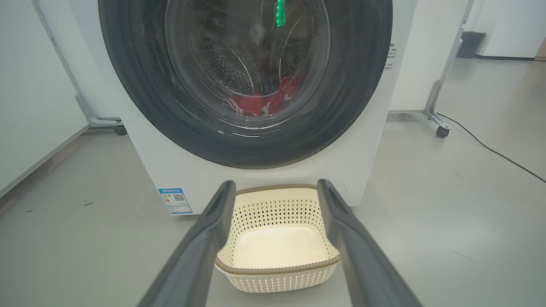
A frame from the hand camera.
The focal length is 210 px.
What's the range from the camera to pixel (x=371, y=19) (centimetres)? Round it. 32 cm
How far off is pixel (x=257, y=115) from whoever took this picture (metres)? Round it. 0.46 m
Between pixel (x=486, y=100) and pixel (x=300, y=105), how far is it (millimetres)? 1654 mm
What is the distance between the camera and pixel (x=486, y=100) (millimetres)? 1325 mm
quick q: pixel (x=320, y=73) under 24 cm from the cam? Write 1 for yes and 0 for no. 0
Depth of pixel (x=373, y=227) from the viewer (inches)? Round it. 23 in
